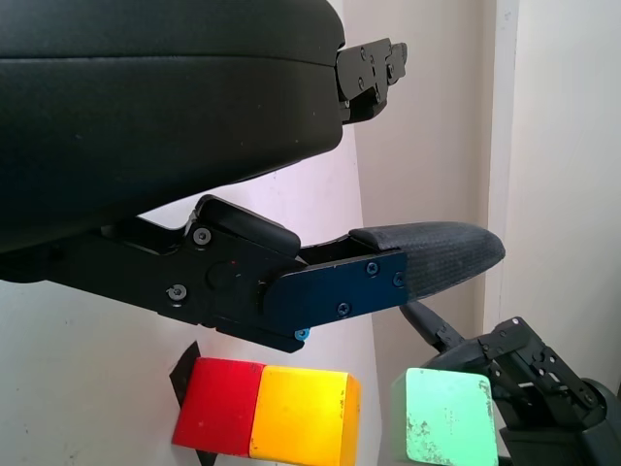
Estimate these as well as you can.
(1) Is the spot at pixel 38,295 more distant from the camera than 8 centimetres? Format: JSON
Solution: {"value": true}
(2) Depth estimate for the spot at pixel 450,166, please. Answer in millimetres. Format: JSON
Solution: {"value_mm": 566}
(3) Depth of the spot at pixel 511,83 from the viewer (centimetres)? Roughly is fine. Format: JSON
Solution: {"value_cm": 46}
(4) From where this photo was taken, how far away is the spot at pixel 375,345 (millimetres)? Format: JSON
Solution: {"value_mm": 752}
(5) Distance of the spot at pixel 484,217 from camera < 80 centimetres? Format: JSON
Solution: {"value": true}
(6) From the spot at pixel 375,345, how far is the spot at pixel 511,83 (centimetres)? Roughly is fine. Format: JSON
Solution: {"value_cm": 51}
